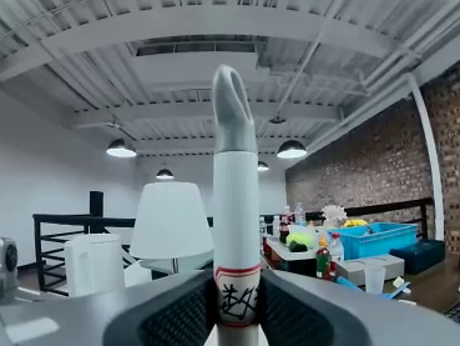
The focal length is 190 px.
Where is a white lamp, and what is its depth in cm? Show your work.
Location: (171, 227)
Endpoints: (169, 258), (184, 183)
Apparent span = sqrt((184 - 169)**2 + (258 - 183)**2) = 76 px
Physical span ~ 17.2 cm
Depth = focal length * physical span / apparent span = 190 * 17.2 / 76 = 43.0 cm
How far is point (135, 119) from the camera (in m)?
3.076
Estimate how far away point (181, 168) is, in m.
5.114
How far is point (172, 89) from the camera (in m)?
2.295
